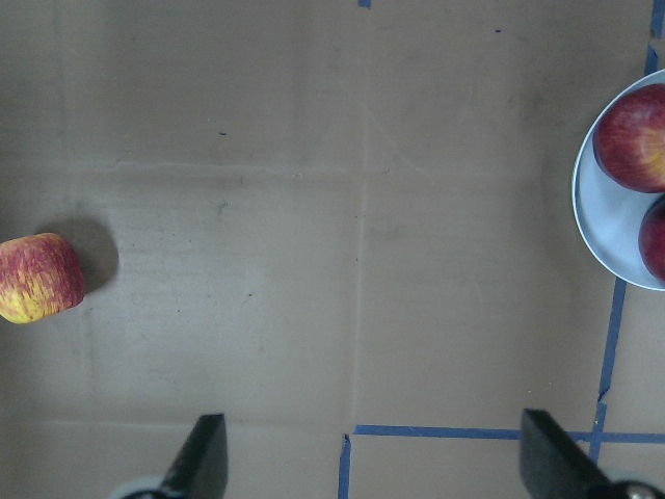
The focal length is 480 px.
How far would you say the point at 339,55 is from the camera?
393mm

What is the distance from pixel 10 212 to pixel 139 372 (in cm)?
18.1

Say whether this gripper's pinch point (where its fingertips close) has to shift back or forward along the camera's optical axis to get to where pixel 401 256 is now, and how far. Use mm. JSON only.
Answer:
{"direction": "forward", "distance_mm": 264}

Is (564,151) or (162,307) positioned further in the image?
(162,307)

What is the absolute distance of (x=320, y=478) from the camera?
46.6 cm

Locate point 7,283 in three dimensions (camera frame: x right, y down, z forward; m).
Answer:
(-0.249, 0.028, 0.360)

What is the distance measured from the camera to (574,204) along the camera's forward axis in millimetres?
396

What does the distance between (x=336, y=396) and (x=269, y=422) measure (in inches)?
2.70

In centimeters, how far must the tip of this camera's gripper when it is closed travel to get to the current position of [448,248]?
28.2

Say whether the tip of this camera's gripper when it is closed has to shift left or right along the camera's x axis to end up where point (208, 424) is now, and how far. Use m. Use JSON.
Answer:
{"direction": "left", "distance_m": 0.048}

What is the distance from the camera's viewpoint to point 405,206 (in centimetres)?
41.6

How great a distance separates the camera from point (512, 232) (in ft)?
1.38

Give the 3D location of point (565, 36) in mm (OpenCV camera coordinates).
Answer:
(184, -170, 388)

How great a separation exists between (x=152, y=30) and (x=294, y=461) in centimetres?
40.5

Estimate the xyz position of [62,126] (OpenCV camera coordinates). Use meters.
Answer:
(-0.233, -0.101, 0.404)

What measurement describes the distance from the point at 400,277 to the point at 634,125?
21.1cm

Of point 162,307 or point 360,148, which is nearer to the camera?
point 360,148

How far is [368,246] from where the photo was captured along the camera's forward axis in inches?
16.64

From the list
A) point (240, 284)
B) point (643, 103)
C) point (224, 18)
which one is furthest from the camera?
point (240, 284)

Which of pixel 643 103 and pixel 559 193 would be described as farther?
pixel 559 193

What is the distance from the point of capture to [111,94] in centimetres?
39.9

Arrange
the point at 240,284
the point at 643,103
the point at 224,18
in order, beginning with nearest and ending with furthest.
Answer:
1. the point at 643,103
2. the point at 224,18
3. the point at 240,284

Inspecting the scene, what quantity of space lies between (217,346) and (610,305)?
358 millimetres

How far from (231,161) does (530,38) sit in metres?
0.27

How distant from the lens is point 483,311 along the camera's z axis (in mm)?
433

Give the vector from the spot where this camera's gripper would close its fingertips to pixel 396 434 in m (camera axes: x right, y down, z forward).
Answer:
(0.044, 0.119, 0.297)

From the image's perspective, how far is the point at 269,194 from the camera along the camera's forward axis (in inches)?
16.32
